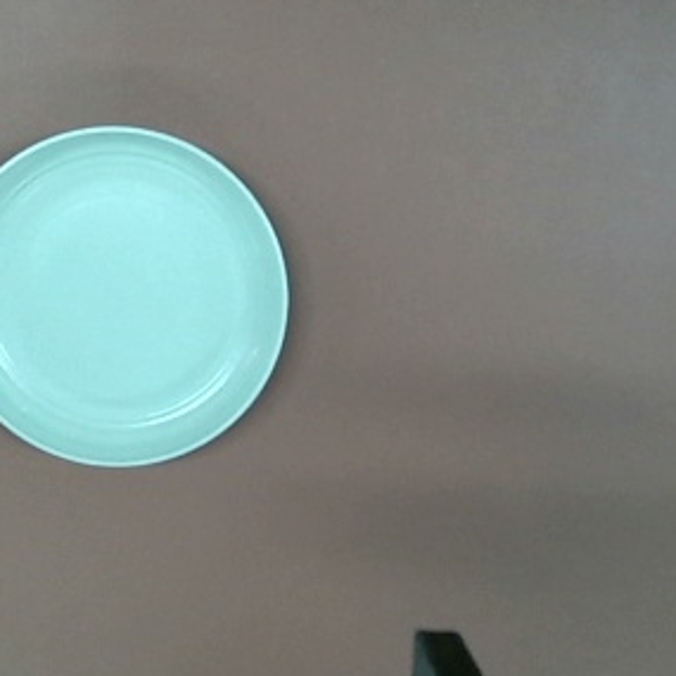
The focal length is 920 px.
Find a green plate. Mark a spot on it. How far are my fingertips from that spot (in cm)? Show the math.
Where the fingertips would meet: pixel (152, 651), depth ≈ 16.4 cm
Green plate: pixel (115, 295), depth ≈ 55.1 cm
Forward = object depth - fingertip depth = 55.1 - 16.4 = 38.7 cm
Right of the fingertips ≈ -4.7 cm
Down from the fingertips ≈ -7.3 cm
Total distance = √(forward² + right² + down²) = √(38.7² + (-4.7)² + (-7.3)²) = 39.7 cm
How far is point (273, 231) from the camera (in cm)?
54.9
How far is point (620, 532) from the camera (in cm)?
58.5
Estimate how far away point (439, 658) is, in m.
0.135
